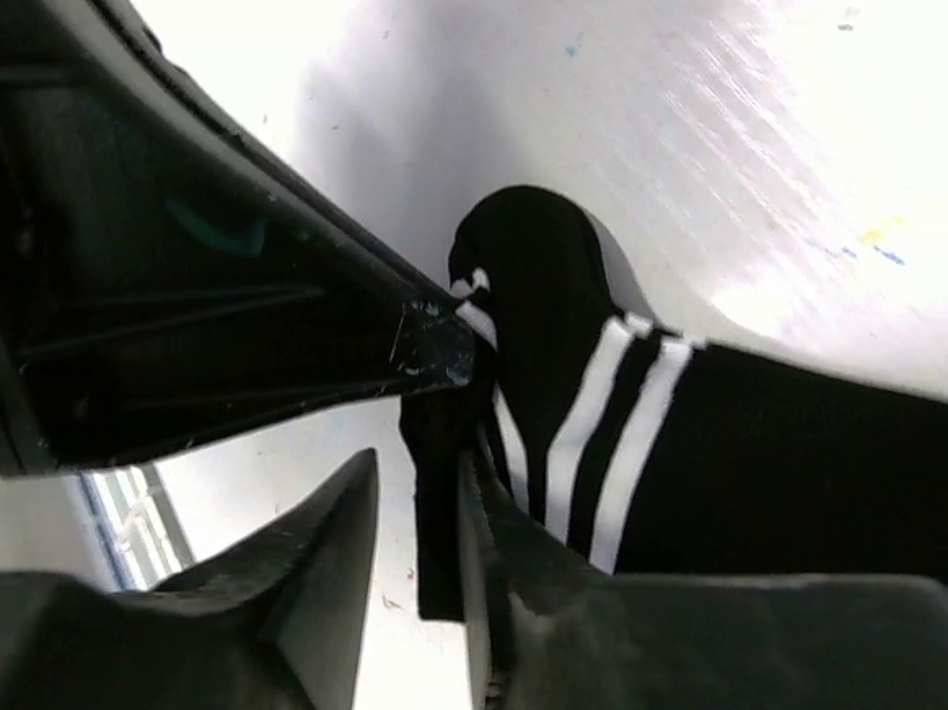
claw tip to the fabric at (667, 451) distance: 58 mm
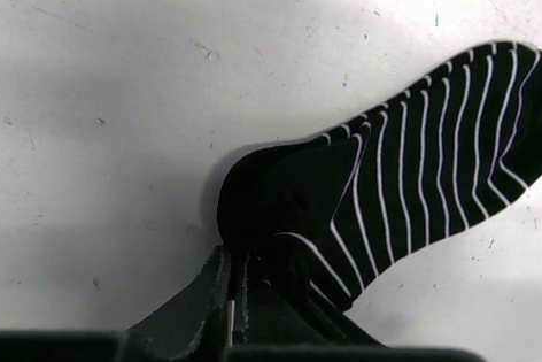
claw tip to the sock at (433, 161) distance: 103 mm
